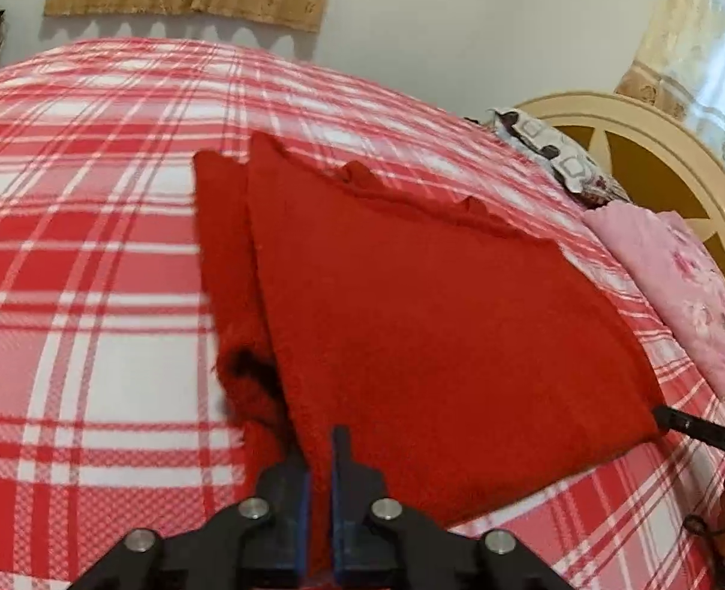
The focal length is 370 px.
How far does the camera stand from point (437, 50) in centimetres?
168.2

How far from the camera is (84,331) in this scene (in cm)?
11.1

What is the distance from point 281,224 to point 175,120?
0.663 ft

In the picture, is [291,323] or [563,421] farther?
[563,421]

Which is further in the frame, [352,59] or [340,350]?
[352,59]

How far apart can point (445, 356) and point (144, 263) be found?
0.148 m

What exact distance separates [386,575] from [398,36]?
6.904 feet

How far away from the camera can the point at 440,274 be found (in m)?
0.220

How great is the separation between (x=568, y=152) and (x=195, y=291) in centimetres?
112.4

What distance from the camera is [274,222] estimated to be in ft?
0.596

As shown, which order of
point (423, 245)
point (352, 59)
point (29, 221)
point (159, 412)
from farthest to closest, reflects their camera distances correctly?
point (352, 59)
point (423, 245)
point (29, 221)
point (159, 412)

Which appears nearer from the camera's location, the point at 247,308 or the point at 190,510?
the point at 190,510

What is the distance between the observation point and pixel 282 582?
0.184 feet

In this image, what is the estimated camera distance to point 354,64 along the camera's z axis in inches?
65.08

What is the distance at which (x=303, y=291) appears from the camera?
0.157m

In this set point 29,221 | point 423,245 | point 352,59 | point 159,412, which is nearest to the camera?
point 159,412

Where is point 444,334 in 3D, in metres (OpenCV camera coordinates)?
(0.041, 0.019, 0.179)

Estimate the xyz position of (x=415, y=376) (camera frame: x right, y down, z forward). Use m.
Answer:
(0.023, 0.034, 0.152)

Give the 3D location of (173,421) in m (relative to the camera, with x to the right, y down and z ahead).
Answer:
(-0.062, 0.040, 0.104)

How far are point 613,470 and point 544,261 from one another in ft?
0.666

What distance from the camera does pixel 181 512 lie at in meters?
0.083

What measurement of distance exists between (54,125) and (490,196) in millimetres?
492

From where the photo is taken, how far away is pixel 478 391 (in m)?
0.161
